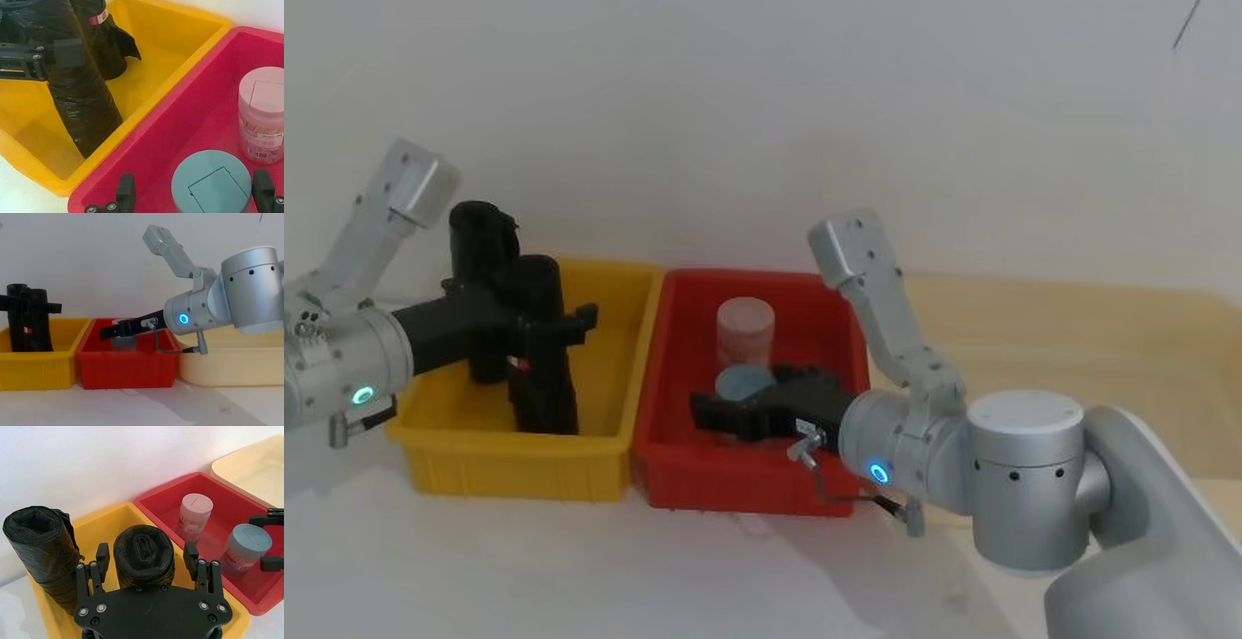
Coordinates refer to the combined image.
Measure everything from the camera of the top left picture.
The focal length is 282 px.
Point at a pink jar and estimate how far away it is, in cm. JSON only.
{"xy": [269, 113], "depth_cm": 20.5}
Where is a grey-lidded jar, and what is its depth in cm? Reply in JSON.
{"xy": [209, 191], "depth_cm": 16.9}
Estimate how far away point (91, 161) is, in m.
0.210
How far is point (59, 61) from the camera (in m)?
0.206
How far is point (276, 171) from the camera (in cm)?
25.9
